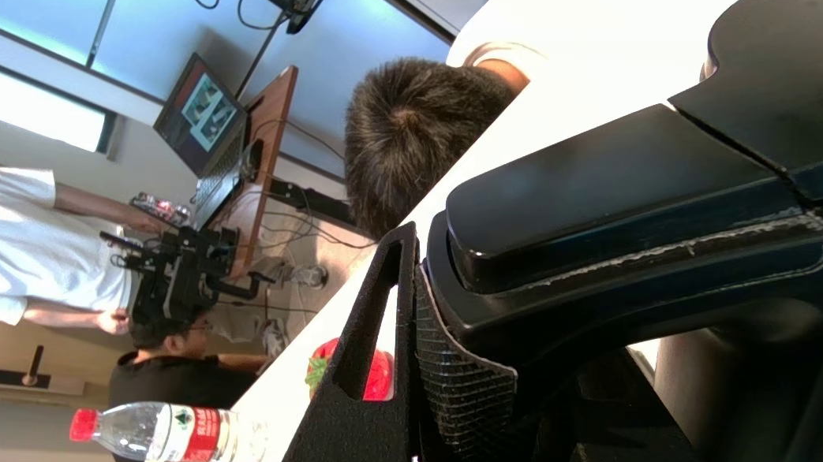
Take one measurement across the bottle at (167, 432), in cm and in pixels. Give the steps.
Actual size ≈ 6.4 cm
Edges: (166, 461), (169, 403)
Size in the image = √((169 - 166)² + (461 - 403)²) = 58 px
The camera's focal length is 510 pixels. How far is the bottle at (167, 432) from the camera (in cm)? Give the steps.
Distance = focal length · actual size / size in the image = 510 · 6.4 / 58 = 56.3 cm
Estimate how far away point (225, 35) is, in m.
1.422
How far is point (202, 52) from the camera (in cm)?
144.1
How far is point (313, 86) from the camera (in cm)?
162.1
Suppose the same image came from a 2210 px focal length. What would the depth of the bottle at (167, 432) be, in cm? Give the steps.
Distance = focal length · actual size / size in the image = 2210 · 6.4 / 58 = 243.9 cm
